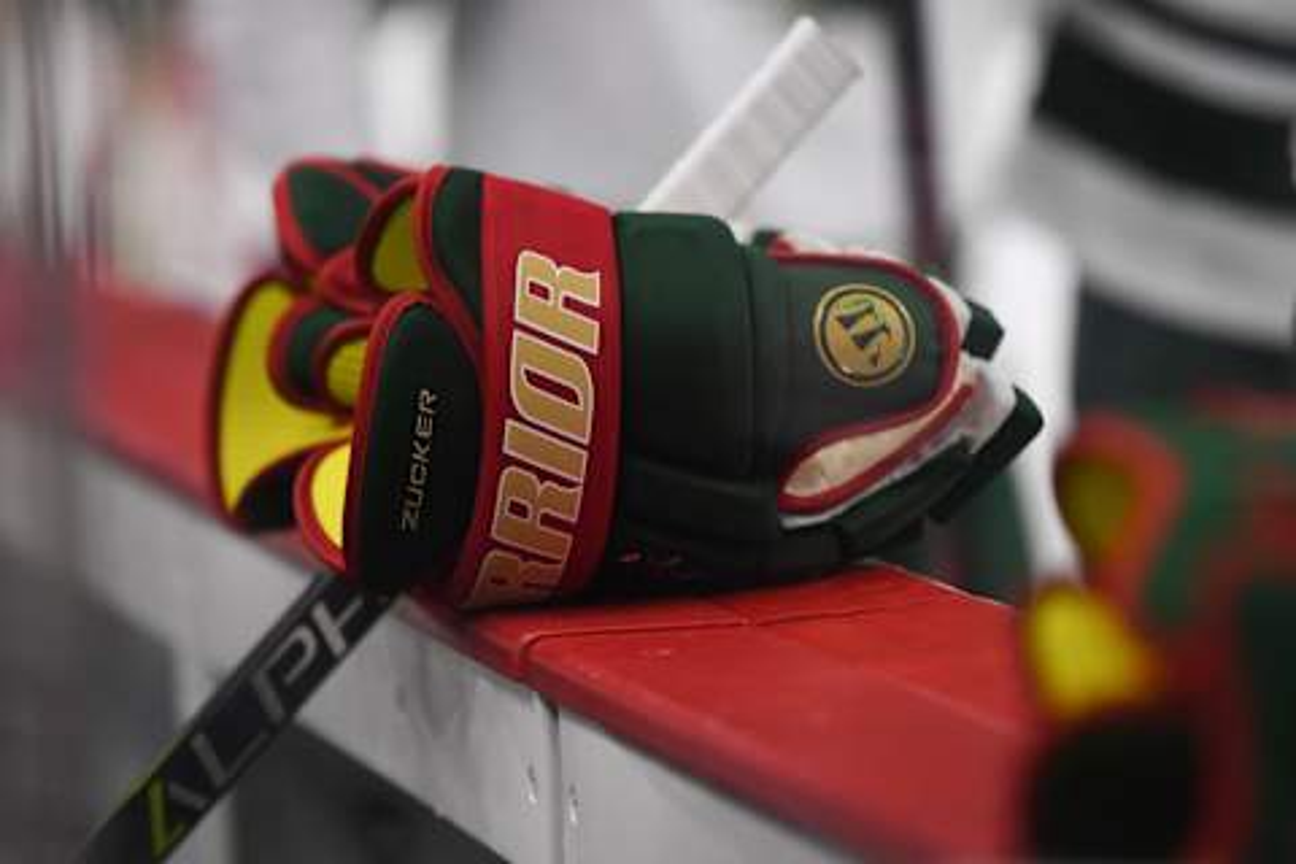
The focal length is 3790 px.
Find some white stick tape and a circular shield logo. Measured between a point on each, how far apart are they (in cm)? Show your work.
White stick tape: pixel (757, 125), depth ≈ 180.2 cm
Circular shield logo: pixel (862, 336), depth ≈ 161.1 cm
Offset in the image plane ≈ 11.2 cm
Depth offset = 180.2 − 161.1 = 19.1 cm
Distance = √(offset in the image plane² + depth offset²) = √(11.2² + 19.1²) = 22.1 cm
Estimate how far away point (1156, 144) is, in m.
2.368
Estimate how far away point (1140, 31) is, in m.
2.359
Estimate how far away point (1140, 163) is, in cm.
237.4
